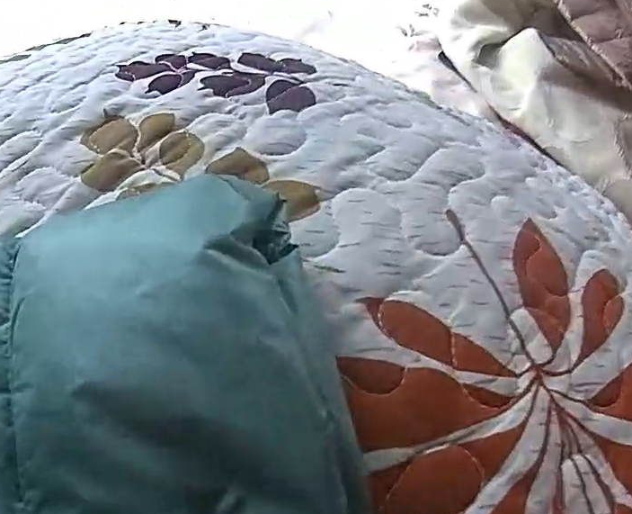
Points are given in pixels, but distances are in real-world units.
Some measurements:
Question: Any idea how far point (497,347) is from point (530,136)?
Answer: 603 mm

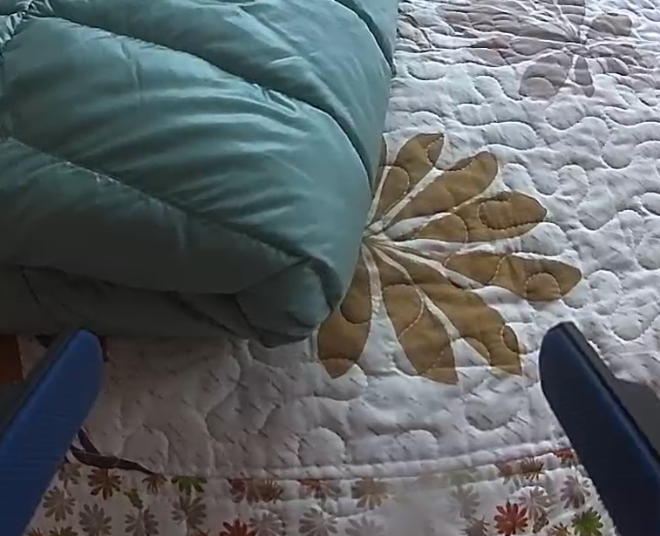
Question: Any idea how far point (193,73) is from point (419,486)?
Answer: 166 mm

